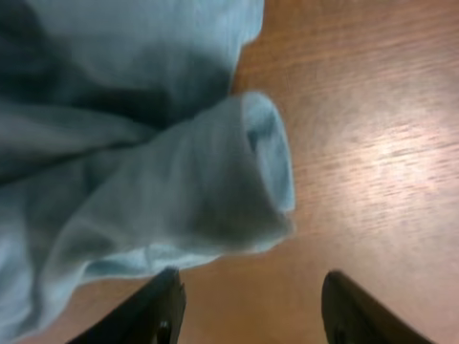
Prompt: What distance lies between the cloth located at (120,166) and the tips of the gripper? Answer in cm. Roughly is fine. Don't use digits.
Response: Six centimetres.

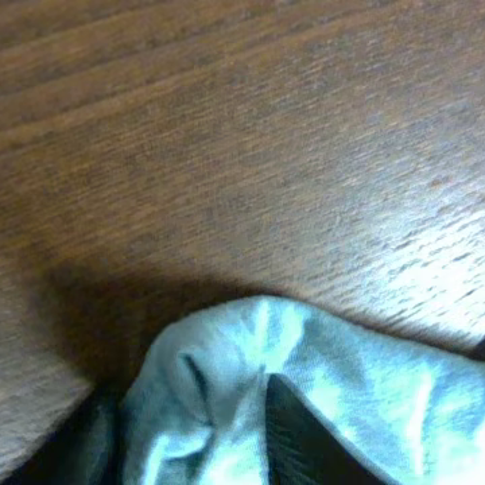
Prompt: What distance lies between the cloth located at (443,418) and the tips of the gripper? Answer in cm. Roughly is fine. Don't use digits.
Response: Six centimetres.

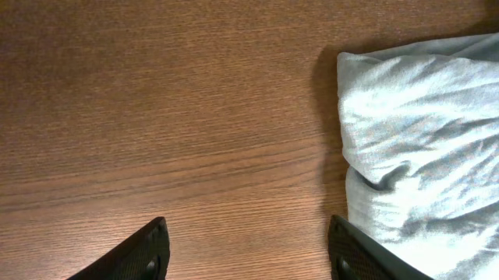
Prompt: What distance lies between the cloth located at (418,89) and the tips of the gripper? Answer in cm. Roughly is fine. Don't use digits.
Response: Sixteen centimetres.

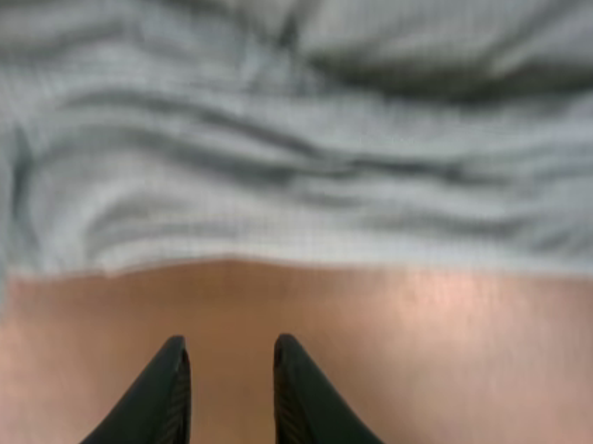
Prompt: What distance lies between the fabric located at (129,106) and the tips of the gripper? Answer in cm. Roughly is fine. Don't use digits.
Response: Thirteen centimetres.

